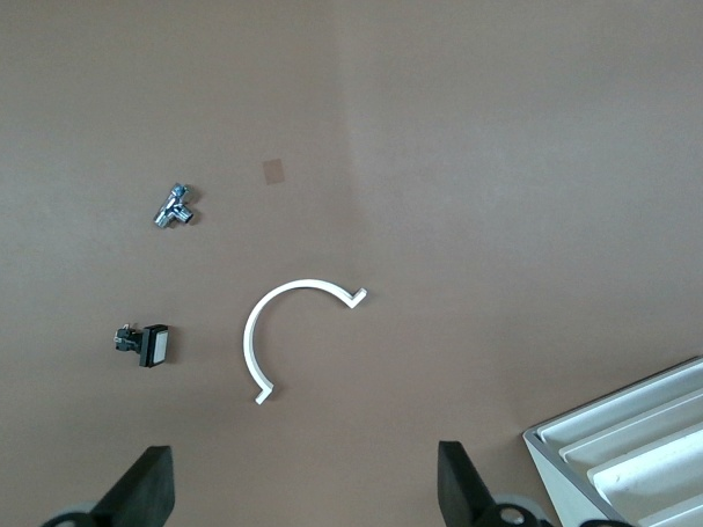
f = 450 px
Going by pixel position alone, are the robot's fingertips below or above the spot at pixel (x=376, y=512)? above
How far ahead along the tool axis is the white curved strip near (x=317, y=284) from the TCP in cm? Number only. 41.5
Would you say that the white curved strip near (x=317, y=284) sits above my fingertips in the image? yes
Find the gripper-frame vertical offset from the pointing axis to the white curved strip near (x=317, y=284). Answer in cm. up by 2.4
